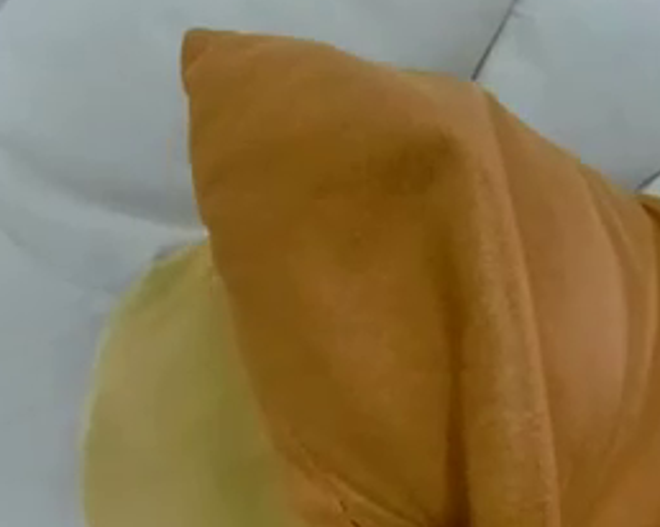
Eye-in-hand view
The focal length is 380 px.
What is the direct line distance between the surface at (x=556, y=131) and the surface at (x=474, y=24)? Roughly 10.8 cm in a straight line.
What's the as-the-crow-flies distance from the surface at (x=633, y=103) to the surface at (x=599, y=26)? About 7.4 cm.
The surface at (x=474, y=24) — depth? Estimated at 28.2 cm.
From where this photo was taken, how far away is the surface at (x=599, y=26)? Somewhere near 26.5 cm.
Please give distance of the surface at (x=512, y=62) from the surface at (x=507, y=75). ~1.2 cm
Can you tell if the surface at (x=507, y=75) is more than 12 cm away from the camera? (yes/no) yes
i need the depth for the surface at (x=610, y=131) Estimated at 26.8 cm.
